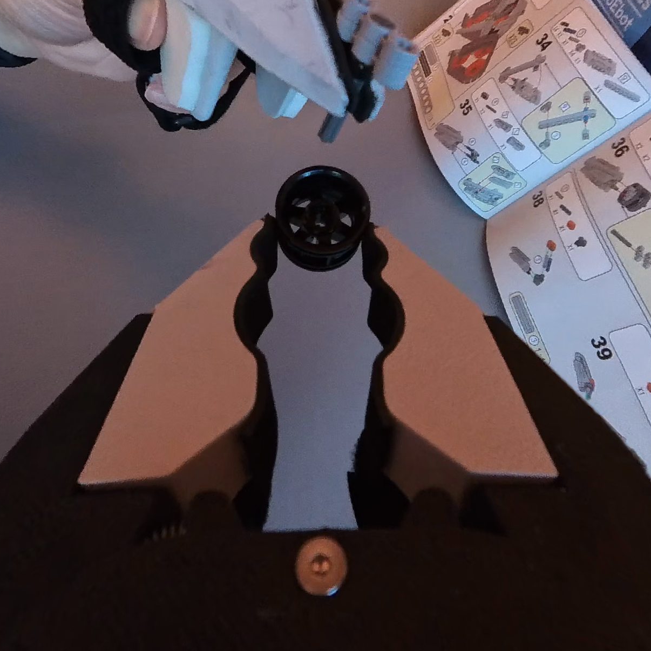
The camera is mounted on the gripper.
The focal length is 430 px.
camera-to-grey beam-and-axle assembly seen at (374, 50) distance:
8.2 centimeters.
camera-to-point at (607, 441) distance:
7.1 centimeters.
camera-to-grey tabletop seen at (7, 221) distance:
24.3 centimeters.
camera-to-small black spoked wheel hub seen at (322, 218) distance:
14.0 centimeters.
camera-to-point at (124, 72) distance:
18.8 centimeters.
camera-to-open instruction booklet seen at (641, 249) distance:
22.5 centimeters.
spatial distance the open instruction booklet seen at (641, 249) to the grey beam-and-axle assembly seen at (374, 50):
21.2 centimeters.
